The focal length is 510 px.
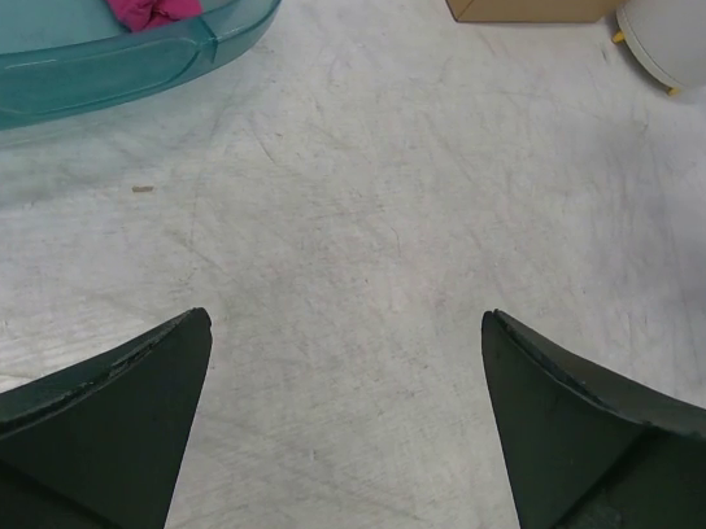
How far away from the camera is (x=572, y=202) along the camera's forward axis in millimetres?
428

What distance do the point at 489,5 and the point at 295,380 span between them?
351 millimetres

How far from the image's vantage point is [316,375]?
0.946ft

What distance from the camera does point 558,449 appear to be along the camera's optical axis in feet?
0.299

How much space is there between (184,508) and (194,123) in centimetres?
20.8

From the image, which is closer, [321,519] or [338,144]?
[321,519]

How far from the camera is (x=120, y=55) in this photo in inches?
8.07

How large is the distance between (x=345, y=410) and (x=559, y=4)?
0.414 meters

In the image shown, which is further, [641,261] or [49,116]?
[641,261]

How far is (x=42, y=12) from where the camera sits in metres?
0.278

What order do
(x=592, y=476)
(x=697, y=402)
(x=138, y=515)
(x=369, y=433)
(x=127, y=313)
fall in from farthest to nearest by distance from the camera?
1. (x=697, y=402)
2. (x=369, y=433)
3. (x=127, y=313)
4. (x=138, y=515)
5. (x=592, y=476)

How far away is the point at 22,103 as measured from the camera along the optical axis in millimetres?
198

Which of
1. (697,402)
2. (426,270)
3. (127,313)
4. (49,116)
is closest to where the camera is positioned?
(49,116)

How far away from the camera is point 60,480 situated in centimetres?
7.8

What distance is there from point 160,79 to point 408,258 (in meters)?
0.184

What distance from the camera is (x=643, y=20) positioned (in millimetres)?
499

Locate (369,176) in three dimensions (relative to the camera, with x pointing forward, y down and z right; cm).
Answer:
(34.5, -5.9, 1.1)

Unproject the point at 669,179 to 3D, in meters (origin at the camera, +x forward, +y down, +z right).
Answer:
(0.505, -0.086, 0.320)

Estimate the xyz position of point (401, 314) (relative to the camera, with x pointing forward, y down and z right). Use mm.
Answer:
(324, 32, 31)

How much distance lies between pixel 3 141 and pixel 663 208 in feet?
1.742

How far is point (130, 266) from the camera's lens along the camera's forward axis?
263 mm

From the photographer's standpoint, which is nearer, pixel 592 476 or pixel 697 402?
pixel 592 476

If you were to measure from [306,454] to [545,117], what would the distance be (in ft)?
1.148
